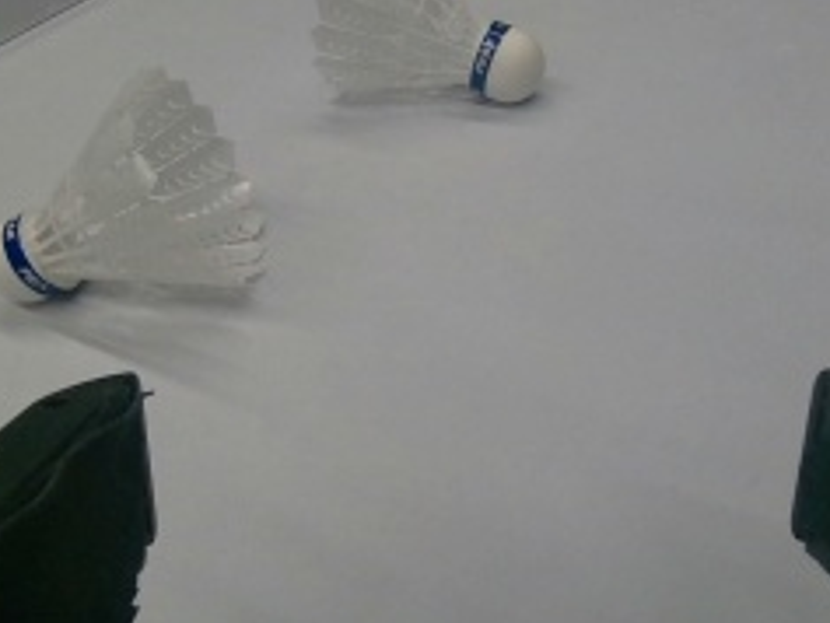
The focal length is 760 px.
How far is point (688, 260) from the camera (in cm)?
21.4
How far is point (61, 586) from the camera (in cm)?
7.1
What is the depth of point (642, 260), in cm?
21.6
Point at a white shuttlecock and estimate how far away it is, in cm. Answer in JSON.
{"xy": [400, 40], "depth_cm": 27.6}
